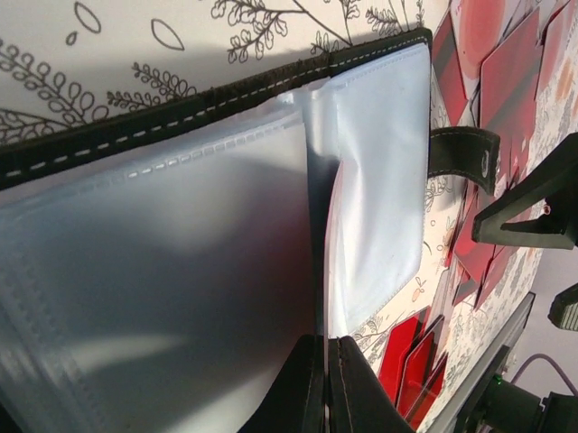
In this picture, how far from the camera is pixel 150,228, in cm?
About 6.5 cm.
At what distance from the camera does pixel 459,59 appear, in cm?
I'd say 16.2 cm.
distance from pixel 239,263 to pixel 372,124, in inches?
Somewhere around 2.3 in.
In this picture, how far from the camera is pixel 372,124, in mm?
114 mm, roughly.
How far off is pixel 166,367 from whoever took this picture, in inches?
3.1 in.
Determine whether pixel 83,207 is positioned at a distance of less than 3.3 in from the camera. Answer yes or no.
yes
